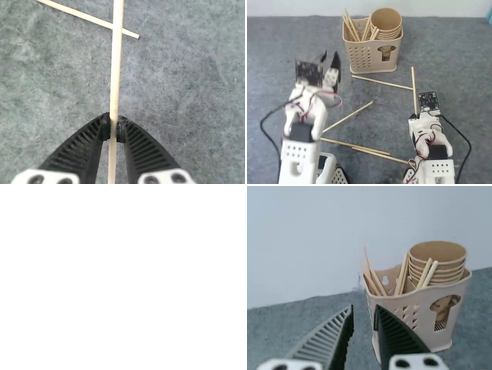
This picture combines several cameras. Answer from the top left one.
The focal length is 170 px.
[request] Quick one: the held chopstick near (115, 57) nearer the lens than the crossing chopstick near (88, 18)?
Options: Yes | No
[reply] Yes
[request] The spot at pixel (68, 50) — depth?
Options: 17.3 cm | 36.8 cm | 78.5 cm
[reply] 17.3 cm
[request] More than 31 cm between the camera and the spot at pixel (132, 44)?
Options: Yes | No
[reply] No
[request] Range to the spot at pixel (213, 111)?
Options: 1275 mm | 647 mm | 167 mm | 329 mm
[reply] 167 mm
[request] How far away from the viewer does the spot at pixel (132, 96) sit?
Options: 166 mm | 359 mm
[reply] 166 mm
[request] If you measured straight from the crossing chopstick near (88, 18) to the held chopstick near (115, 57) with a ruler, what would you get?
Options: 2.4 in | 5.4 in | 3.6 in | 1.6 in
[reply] 3.6 in
